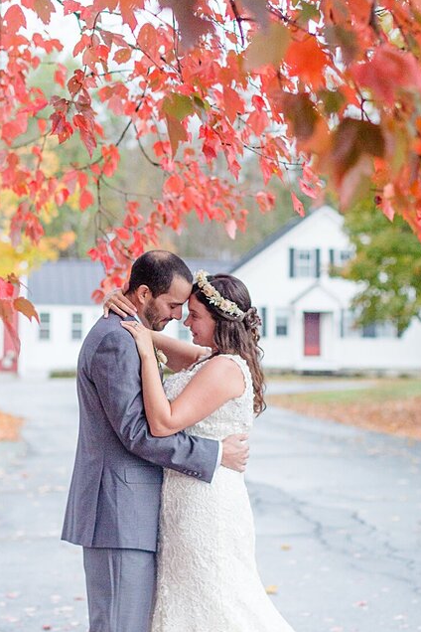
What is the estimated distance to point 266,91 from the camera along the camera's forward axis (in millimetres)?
4115

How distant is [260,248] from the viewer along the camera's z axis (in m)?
55.8

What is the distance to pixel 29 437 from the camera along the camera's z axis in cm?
2272

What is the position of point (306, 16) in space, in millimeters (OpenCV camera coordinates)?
(239, -748, 2939)

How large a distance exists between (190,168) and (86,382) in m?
1.62

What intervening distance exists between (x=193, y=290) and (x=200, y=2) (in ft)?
8.18

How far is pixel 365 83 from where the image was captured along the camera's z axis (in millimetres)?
2418

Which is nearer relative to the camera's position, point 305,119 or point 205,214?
point 305,119

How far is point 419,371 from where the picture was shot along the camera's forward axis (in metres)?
53.4

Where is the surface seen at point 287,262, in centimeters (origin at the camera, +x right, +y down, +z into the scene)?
(361, -249, 5564)

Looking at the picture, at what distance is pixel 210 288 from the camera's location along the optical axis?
4.89 metres

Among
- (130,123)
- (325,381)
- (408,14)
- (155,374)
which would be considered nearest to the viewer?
(408,14)

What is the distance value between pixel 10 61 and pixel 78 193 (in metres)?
0.78

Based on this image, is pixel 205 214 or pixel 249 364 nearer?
pixel 249 364

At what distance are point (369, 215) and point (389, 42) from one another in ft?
91.7

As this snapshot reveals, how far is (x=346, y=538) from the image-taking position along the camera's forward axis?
11395 millimetres

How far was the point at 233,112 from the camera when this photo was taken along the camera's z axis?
4193mm

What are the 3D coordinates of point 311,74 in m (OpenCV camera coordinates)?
(0.21, -0.50, 2.43)

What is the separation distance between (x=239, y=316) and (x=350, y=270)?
25991 mm

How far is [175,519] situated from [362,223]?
26461mm

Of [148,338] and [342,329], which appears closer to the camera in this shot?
[148,338]

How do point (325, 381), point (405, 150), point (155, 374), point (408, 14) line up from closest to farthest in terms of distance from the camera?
1. point (405, 150)
2. point (408, 14)
3. point (155, 374)
4. point (325, 381)

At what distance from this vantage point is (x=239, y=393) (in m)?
4.91
